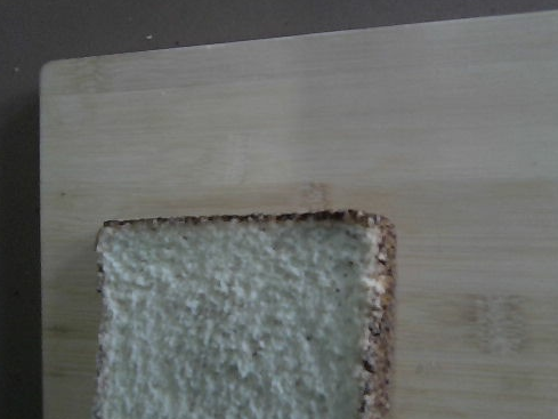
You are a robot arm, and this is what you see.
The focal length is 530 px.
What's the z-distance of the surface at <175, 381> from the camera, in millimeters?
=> 159 millimeters
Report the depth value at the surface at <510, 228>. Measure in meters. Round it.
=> 0.17 meters
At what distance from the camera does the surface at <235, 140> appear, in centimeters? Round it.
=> 20 centimeters
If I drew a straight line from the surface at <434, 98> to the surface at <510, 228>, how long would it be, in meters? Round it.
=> 0.05 meters
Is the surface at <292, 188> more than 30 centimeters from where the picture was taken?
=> no
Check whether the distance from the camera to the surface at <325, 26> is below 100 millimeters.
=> no
